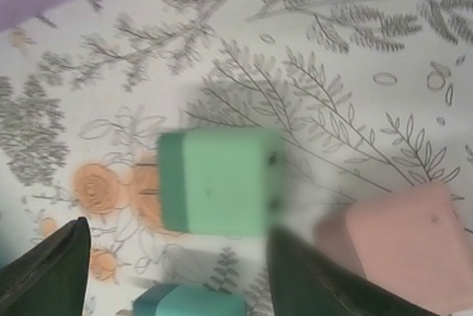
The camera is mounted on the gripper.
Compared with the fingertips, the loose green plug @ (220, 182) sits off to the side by 1.5 cm right.
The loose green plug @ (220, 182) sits 18.9 cm from the camera.
